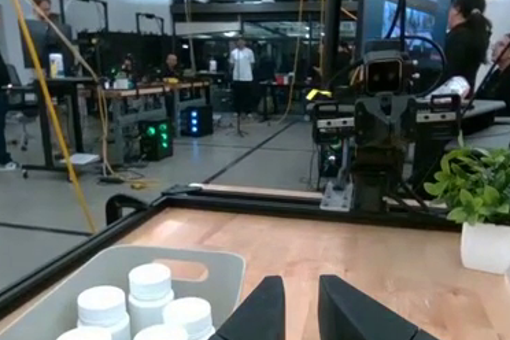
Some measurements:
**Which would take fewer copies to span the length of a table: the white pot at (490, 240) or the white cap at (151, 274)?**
the white pot

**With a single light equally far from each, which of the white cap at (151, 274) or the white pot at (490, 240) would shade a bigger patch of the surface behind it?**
the white pot

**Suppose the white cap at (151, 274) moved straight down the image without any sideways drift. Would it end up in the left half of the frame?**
yes

